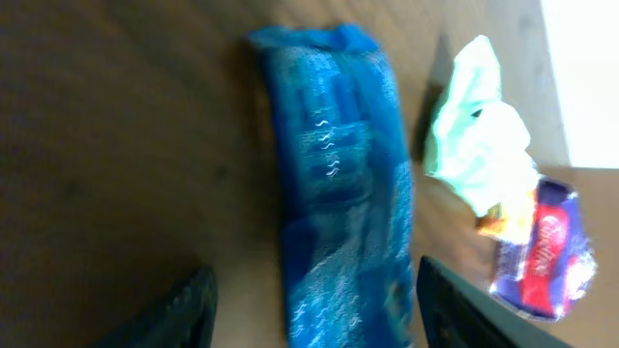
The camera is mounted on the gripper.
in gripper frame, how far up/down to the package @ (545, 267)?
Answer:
down 12.5 cm
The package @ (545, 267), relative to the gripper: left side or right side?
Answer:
right
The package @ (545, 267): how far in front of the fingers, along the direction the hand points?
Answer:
15.2 cm
